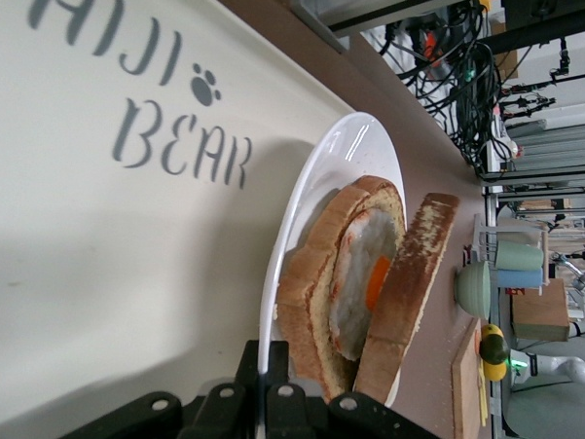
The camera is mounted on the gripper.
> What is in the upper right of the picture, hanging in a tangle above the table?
It is a bundle of dark cables.
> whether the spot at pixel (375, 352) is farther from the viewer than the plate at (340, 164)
No
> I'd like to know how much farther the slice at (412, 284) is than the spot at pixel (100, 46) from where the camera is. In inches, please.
Close to 1.0 inches.
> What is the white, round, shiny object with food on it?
A plate
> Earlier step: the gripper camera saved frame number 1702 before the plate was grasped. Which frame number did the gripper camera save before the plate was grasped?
Frame 1702
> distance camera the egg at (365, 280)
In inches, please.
Somewhere near 8.0 inches.
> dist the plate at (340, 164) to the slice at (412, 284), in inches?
Just about 3.6 inches.
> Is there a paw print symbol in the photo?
Yes, there is.
